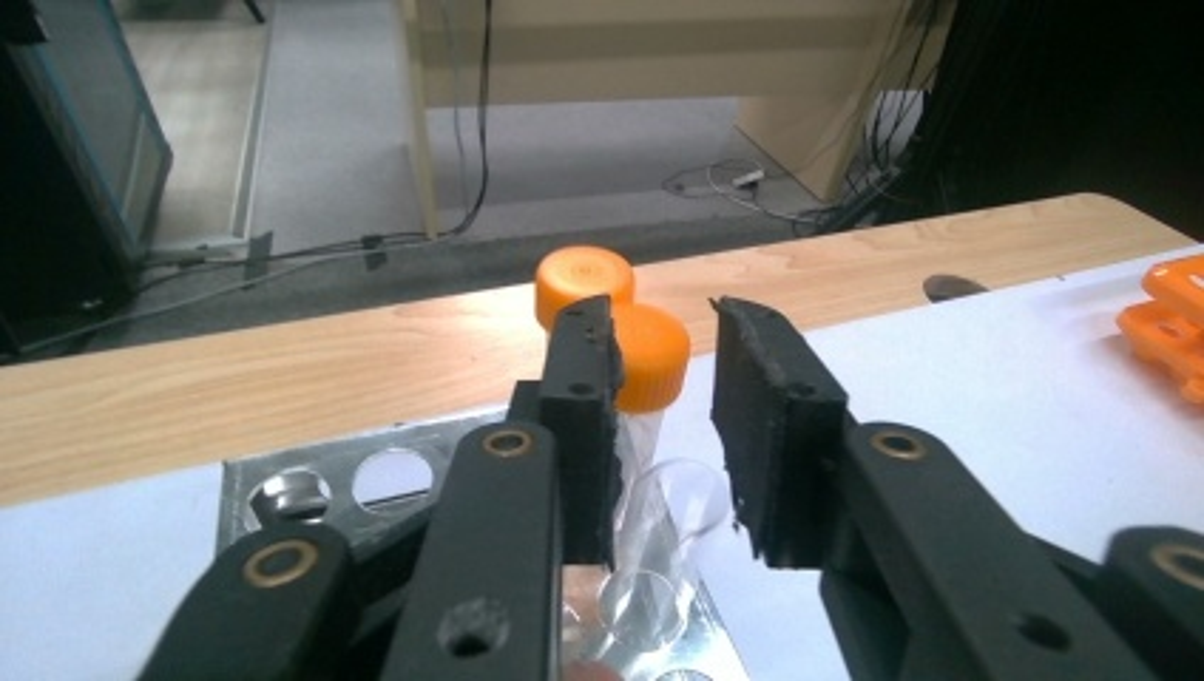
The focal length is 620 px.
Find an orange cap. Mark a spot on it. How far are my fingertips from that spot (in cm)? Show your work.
Where the fingertips would meet: at (656, 351), depth ≈ 11.2 cm
Orange cap: at (583, 270), depth ≈ 11.9 cm
Ahead = object depth − fingertip depth = 11.9 − 11.2 = 0.7 cm
Right of the fingertips ≈ -1.3 cm
Down from the fingertips ≈ -1.5 cm
Total distance = √(ahead² + right² + down²) = √(0.7² + (-1.3)² + (-1.5)²) = 2.1 cm
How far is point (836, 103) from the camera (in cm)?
171.1
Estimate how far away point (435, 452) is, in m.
0.157
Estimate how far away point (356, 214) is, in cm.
162.4
